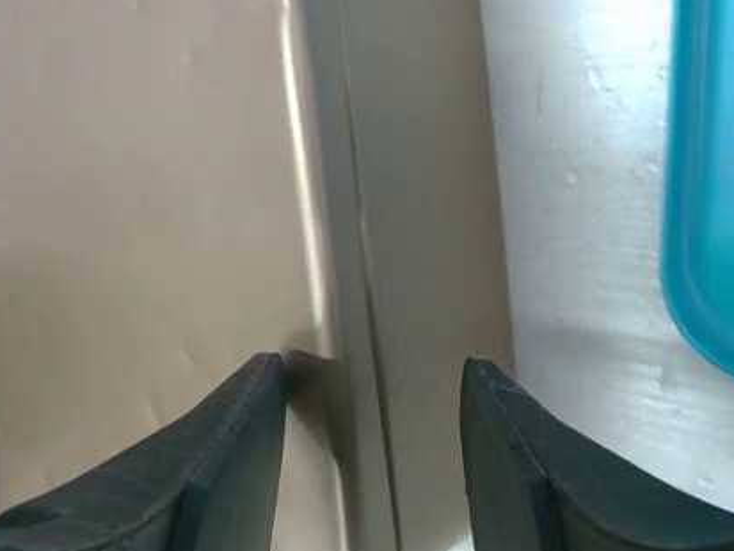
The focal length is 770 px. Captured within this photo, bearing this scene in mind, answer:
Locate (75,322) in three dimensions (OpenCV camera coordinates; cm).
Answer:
(-7.2, 1.2, 19.2)

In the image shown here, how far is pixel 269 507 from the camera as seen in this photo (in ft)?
0.412

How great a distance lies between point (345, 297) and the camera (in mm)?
143

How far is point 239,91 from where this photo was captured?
14.6 cm

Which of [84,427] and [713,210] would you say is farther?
[84,427]

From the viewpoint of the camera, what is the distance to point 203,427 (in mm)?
105

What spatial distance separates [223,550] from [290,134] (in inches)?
2.99

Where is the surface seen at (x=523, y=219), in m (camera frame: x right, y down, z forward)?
(0.038, -0.013, 0.185)

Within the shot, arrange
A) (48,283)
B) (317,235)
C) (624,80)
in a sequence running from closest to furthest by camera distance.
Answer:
1. (317,235)
2. (624,80)
3. (48,283)

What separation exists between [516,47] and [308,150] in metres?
0.067

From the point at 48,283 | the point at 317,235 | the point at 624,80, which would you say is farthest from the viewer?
the point at 48,283

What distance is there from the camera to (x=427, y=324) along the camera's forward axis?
0.529 feet

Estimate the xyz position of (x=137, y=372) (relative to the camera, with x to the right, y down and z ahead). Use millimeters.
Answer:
(-53, 22, 180)

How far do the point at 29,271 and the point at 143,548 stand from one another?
15.7 cm

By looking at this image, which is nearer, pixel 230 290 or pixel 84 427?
pixel 230 290

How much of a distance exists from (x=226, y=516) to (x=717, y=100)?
0.123 meters

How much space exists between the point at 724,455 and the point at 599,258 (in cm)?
5.0

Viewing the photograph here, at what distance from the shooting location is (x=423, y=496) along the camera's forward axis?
161 millimetres

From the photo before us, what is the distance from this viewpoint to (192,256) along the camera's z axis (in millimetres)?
161

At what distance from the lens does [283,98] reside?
5.47 inches

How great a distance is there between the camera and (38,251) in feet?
0.648

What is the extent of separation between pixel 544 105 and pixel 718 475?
91 millimetres

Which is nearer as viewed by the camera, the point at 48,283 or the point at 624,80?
the point at 624,80
